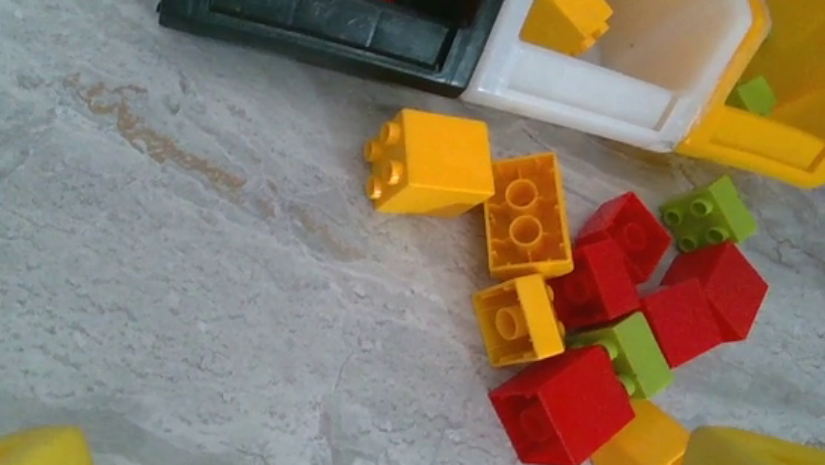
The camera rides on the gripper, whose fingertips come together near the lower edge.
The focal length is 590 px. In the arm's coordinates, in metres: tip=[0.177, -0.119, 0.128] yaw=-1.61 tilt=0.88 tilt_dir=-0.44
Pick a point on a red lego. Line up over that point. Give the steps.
Red lego: pixel (566, 403)
Going straight down, the gripper lands at: (233, 453)
Error right in the image ≈ 0.115 m
Error up in the image ≈ 0.017 m
Image right, in the arm's axes = (cos(yaw), sin(yaw)) = (cos(-1.61), sin(-1.61)) = (-0.039, -0.999)
Image up, in the arm's axes = (-sin(yaw), cos(yaw)) = (0.999, -0.039)
Move = error right * image right + error up * image up = 0.115 * (-0.039, -0.999) + 0.017 * (0.999, -0.039) = (0.012, -0.116) m
Target = tip + move = (0.177, -0.119) + (0.012, -0.116) = (0.189, -0.235) m
Length of the move = sqrt(0.012^2 + (-0.116)^2) = 0.117 m
Lined up before moving (within 0.02 m)? 0.117 >= 0.02, so no
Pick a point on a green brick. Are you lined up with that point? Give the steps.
Green brick: pixel (706, 218)
Going straight down, the gripper lands at: (233, 453)
Error right in the image ≈ 0.225 m
Error up in the image ≈ 0.110 m
Image right, in the arm's axes = (cos(yaw), sin(yaw)) = (cos(-1.61), sin(-1.61)) = (-0.039, -0.999)
Image up, in the arm's axes = (-sin(yaw), cos(yaw)) = (0.999, -0.039)
Move = error right * image right + error up * image up = 0.225 * (-0.039, -0.999) + 0.110 * (0.999, -0.039) = (0.101, -0.229) m
Target = tip + move = (0.177, -0.119) + (0.101, -0.229) = (0.278, -0.348) m
Length of the move = sqrt(0.101^2 + (-0.229)^2) = 0.250 m
Lined up (within 0.02 m)? 0.250 >= 0.02, so no
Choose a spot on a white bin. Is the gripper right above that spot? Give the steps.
White bin: pixel (638, 89)
Going straight down, the gripper lands at: (233, 453)
Error right in the image ≈ 0.163 m
Error up in the image ≈ 0.156 m
Image right, in the arm's axes = (cos(yaw), sin(yaw)) = (cos(-1.61), sin(-1.61)) = (-0.039, -0.999)
Image up, in the arm's axes = (-sin(yaw), cos(yaw)) = (0.999, -0.039)
Move = error right * image right + error up * image up = 0.163 * (-0.039, -0.999) + 0.156 * (0.999, -0.039) = (0.149, -0.169) m
Target = tip + move = (0.177, -0.119) + (0.149, -0.169) = (0.326, -0.288) m
Length of the move = sqrt(0.149^2 + (-0.169)^2) = 0.225 m
Lined up (within 0.02 m)? 0.225 >= 0.02, so no
